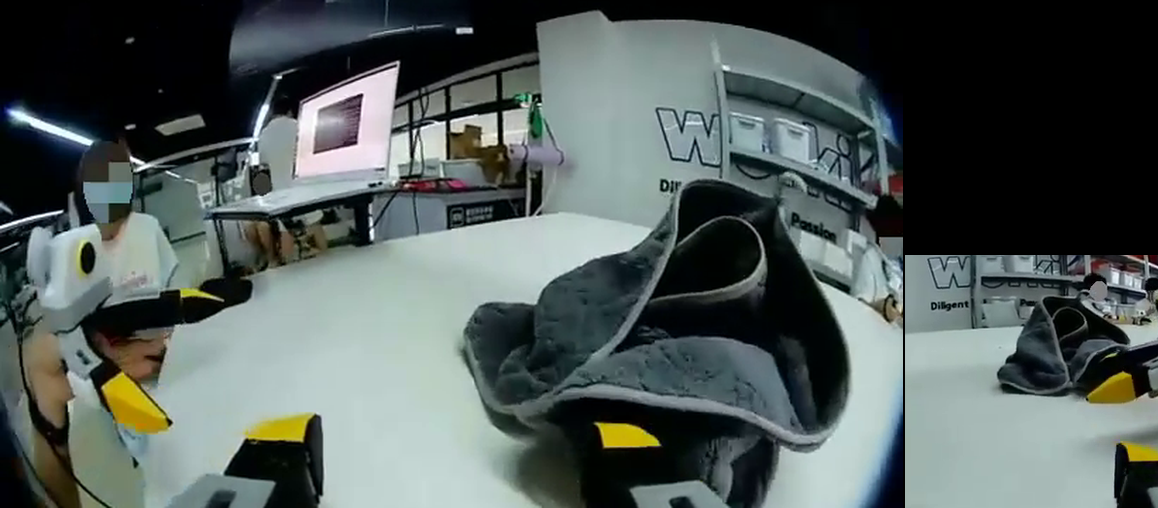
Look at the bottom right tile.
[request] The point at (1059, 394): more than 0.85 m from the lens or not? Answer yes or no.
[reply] no
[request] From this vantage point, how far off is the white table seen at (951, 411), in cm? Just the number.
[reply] 31.1
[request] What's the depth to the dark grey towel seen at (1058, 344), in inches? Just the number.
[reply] 16.2
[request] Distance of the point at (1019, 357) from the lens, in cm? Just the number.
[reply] 40.5
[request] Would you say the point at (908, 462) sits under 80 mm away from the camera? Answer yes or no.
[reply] no
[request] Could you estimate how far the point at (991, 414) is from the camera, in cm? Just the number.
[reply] 30.7
